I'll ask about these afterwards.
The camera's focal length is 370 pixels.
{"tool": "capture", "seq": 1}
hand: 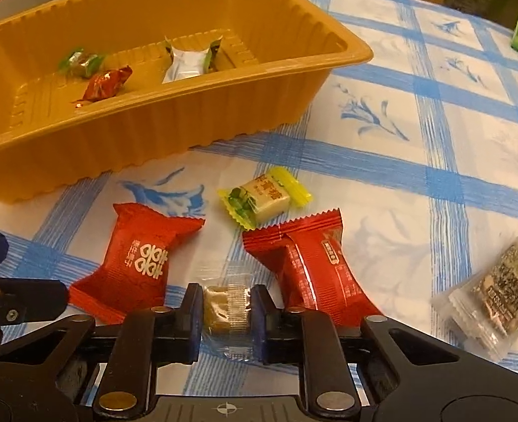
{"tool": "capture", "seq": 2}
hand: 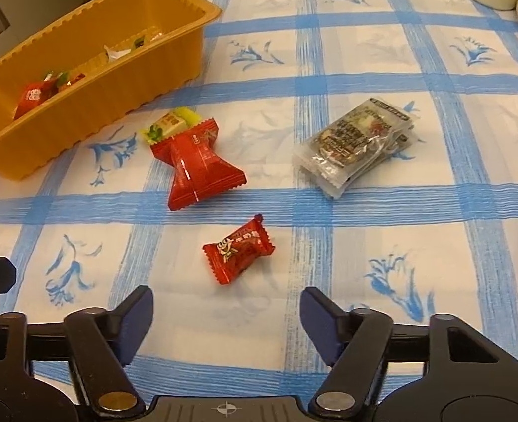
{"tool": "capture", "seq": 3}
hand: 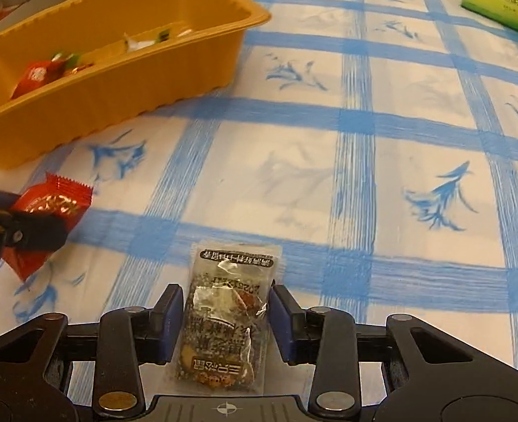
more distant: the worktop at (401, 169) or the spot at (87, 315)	The worktop at (401, 169)
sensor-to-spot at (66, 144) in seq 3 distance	0.27 m
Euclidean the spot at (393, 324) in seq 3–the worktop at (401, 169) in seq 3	0.16 m
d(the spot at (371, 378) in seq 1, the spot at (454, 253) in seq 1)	0.14 m
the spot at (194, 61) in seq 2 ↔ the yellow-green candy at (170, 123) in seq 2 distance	0.07 m
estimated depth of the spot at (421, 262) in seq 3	0.19 m
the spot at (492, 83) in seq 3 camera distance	0.29 m
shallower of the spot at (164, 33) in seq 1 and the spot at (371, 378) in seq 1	The spot at (371, 378) in seq 1
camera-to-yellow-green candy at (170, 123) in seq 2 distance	0.28 m
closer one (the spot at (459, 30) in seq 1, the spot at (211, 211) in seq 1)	The spot at (211, 211) in seq 1
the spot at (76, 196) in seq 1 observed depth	0.21 m
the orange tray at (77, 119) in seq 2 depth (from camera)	0.29 m
